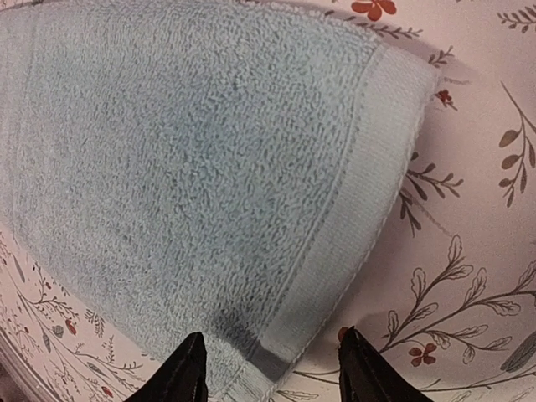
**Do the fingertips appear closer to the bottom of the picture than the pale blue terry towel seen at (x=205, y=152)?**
yes

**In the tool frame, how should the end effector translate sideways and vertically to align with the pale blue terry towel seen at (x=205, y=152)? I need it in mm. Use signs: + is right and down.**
-23, -61

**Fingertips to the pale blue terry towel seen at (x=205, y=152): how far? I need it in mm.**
72

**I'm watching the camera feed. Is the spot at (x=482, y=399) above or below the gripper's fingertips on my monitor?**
below

